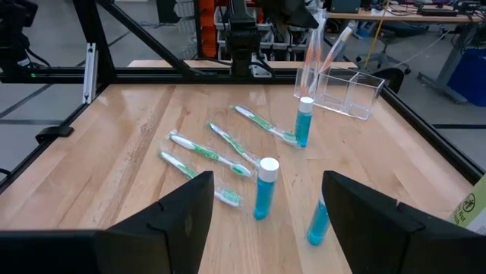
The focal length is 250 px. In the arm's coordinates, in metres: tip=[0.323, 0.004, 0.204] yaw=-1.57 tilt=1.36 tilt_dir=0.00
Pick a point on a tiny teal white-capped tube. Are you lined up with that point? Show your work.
Tiny teal white-capped tube: at (269, 164)
Going straight down, the gripper lands: below the picture
Error right in the picture ≈ 0.017 m
Error up in the picture ≈ 0.142 m
Picture right, in the arm's axes = (cos(yaw), sin(yaw)) = (cos(-1.57), sin(-1.57)) = (0.001, -1.000)
Picture up, in the arm's axes = (-sin(yaw), cos(yaw)) = (1.000, 0.001)
Move = error right × picture right + error up × picture up = 0.017 × (0.001, -1.000) + 0.142 × (1.000, 0.001) = (0.142, -0.017) m
New position = tip + move = (0.323, 0.004) + (0.142, -0.017) = (0.465, -0.013) m
Distance to move = √(0.142² + (-0.017)²) = 0.143 m
Lined up (within 0.02 m)? 0.143 ≥ 0.02, so no
